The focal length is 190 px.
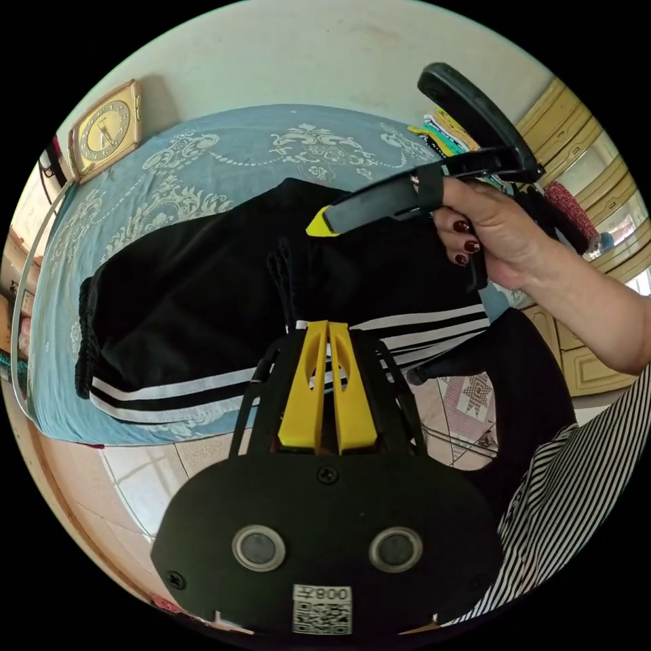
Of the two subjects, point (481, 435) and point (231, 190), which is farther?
point (481, 435)

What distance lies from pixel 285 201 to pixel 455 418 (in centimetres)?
128.7

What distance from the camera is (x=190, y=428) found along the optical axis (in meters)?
0.196

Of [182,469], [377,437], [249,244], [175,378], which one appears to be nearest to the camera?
[377,437]

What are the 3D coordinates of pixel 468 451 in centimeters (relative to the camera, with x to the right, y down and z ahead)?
(94.7, 81.6, 92.1)

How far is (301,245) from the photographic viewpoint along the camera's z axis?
0.827ft

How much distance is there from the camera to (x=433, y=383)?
923 millimetres

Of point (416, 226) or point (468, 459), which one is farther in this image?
point (468, 459)

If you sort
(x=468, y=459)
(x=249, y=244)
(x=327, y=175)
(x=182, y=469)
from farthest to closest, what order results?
1. (x=468, y=459)
2. (x=182, y=469)
3. (x=327, y=175)
4. (x=249, y=244)

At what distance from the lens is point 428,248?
0.292 metres

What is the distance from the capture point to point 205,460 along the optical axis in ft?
2.099

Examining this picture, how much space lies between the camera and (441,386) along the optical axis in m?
0.931

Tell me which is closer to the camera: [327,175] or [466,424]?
[327,175]

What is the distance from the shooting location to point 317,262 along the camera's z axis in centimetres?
23.7

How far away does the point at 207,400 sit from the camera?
17.2cm

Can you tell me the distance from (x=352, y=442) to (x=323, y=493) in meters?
0.023

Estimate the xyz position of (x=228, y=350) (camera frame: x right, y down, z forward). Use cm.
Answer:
(-11.2, 2.1, 19.6)

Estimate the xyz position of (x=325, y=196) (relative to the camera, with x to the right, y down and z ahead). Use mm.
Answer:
(-4, -237, 288)

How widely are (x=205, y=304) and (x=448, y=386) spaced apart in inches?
46.07

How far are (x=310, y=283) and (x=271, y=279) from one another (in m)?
0.053

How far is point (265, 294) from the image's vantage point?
22.9 centimetres

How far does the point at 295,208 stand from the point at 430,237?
25.0 cm

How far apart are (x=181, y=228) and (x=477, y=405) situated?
1589mm
